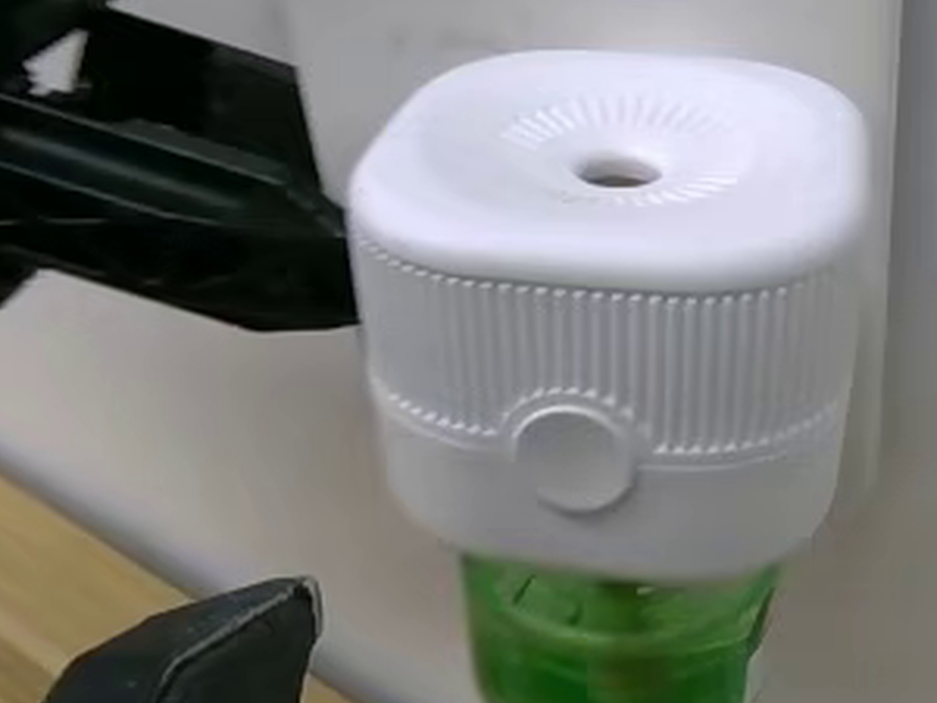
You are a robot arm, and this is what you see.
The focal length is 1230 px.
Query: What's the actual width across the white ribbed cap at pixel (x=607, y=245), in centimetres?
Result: 5.0
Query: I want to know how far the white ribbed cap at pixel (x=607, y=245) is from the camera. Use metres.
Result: 0.115
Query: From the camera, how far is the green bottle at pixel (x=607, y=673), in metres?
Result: 0.164
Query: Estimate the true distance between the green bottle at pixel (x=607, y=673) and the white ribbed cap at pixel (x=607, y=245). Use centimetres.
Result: 6.9
